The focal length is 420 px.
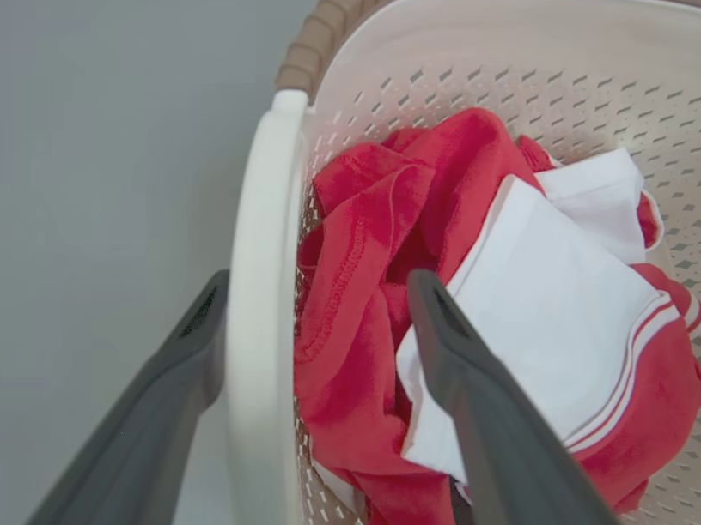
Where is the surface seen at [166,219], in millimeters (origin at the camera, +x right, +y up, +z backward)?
(-92, 22, -202)

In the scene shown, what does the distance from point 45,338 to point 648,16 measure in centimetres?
26.9

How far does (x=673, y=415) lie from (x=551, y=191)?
0.101 meters

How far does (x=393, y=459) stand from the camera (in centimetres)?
12.8

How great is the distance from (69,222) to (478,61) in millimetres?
193

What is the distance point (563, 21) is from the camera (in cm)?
14.1

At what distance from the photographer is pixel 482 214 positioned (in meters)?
0.148

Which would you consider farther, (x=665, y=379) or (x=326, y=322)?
(x=665, y=379)

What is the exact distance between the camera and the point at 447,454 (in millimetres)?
129

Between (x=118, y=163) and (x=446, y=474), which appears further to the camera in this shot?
(x=118, y=163)

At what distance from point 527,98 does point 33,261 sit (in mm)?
231

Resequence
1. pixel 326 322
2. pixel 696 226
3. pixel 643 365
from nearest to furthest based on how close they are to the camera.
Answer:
pixel 326 322 < pixel 643 365 < pixel 696 226

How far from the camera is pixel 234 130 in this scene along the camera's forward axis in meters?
0.218

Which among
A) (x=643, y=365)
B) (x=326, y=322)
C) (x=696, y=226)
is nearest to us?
(x=326, y=322)

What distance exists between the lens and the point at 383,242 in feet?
0.445

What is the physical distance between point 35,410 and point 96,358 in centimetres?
3.5

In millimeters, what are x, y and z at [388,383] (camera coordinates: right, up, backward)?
(11, -37, -129)

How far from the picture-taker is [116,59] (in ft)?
0.684

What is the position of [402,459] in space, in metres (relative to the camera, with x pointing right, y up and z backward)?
(0.016, -0.059, -0.128)

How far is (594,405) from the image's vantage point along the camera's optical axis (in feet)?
0.529

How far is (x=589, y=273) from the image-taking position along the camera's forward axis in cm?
16.4

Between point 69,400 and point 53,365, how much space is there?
0.70 inches

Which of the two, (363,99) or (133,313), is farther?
(133,313)
